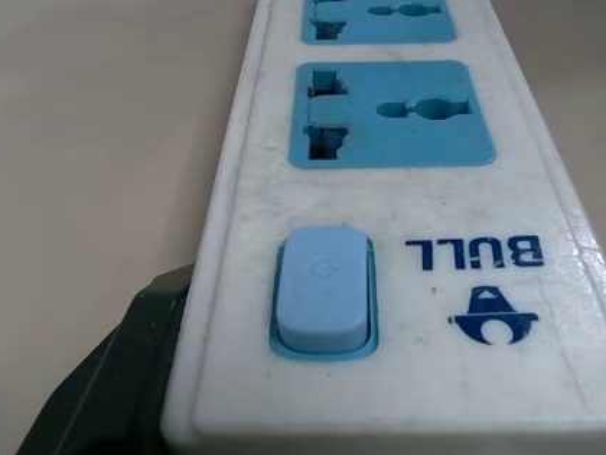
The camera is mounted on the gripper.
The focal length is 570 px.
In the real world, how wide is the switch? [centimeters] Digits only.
1.1
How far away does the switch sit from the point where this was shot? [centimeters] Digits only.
6.7
